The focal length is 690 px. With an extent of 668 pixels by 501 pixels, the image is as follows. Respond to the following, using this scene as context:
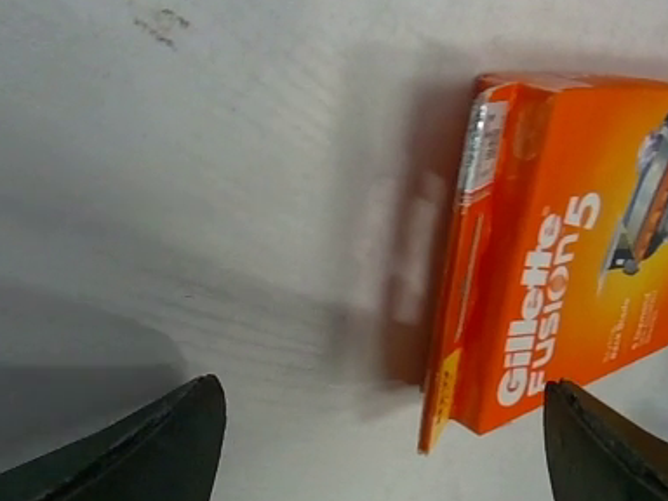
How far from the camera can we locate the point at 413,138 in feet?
0.560

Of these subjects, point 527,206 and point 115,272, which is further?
point 527,206

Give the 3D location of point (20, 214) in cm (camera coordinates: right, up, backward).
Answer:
(-5.3, 0.6, -12.3)

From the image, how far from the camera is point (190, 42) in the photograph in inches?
5.11

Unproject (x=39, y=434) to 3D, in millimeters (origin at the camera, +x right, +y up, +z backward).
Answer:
(-58, -37, -139)

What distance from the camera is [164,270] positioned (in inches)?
5.63

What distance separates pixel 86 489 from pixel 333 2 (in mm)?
103

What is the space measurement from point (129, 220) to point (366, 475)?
0.383 ft

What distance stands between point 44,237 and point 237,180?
3.8cm

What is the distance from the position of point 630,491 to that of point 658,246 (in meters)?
0.156

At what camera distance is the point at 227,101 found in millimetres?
138

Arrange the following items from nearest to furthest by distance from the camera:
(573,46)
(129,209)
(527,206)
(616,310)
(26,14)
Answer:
(26,14) → (129,209) → (527,206) → (573,46) → (616,310)

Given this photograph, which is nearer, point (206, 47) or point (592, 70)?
point (206, 47)

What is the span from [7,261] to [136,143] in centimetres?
3.0

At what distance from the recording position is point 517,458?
26.7 cm

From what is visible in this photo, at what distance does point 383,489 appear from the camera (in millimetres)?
218

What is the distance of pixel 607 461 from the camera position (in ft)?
0.306

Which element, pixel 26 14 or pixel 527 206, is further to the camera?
pixel 527 206

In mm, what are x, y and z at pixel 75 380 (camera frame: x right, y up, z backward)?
(-51, -26, -140)

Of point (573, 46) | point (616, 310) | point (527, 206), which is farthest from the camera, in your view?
point (616, 310)

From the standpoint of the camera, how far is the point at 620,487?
8.8 cm

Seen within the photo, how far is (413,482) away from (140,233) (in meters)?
0.138

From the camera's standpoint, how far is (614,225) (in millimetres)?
198
